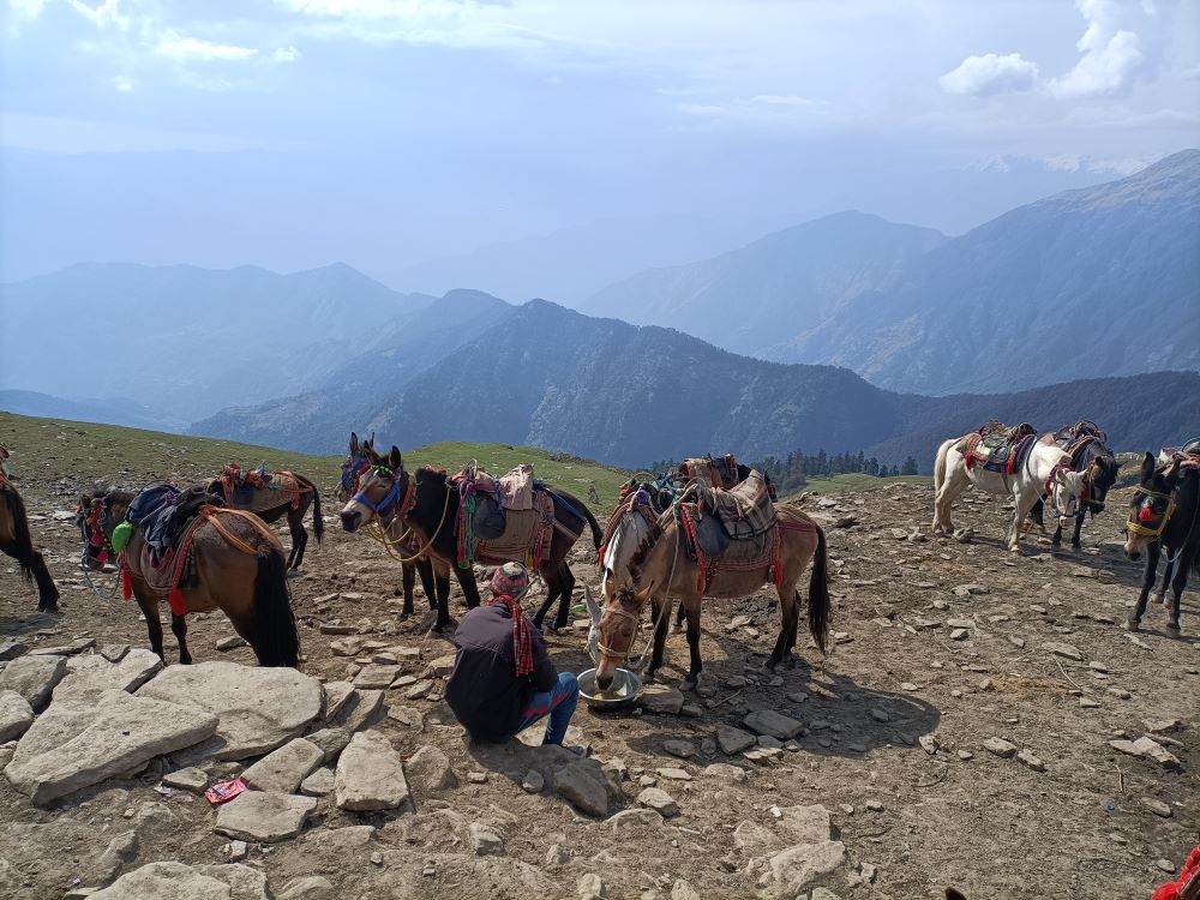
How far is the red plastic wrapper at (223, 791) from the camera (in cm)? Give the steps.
Edges: (205, 800), (245, 782)
Physical span ≈ 32.2 cm
Apparent span = √((245 − 205)² + (800 − 782)²) = 44 px
Focal length ≈ 690 px
Depth = focal length × physical span / apparent span = 690 × 32.2 / 44 = 505.0 cm
